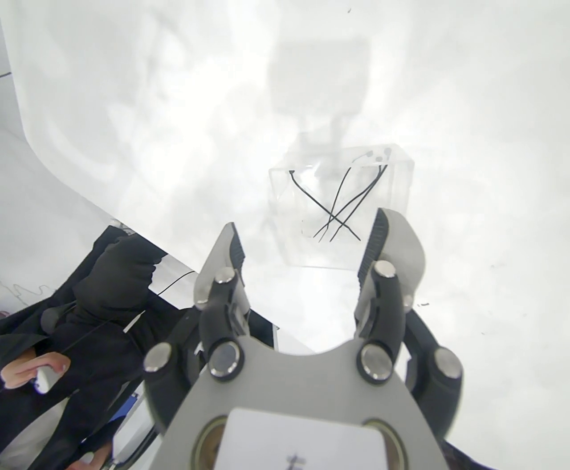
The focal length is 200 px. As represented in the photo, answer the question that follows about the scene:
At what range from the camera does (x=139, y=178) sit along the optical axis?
0.215 metres

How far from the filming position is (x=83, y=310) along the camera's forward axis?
2.140ft

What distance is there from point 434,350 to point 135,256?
0.840 metres

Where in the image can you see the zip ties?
[330,214]

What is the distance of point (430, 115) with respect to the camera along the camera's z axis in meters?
0.133

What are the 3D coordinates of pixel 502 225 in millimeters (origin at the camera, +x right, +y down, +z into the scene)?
(159, 4, 157)

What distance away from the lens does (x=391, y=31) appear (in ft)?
0.384

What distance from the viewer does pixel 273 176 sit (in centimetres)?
18.1

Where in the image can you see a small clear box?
(282,209)

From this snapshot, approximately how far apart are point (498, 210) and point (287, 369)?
0.189 m

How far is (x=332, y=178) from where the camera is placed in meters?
0.169

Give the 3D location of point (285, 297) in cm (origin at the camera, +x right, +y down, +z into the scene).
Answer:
(-2.3, 10.5, 26.9)

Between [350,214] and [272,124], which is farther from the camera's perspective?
[350,214]

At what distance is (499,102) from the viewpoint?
0.399ft

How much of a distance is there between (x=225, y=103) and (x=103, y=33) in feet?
0.345

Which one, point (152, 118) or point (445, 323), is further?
point (445, 323)

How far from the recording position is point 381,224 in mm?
104

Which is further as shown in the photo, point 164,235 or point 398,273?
point 164,235

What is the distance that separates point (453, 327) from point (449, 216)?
149 mm
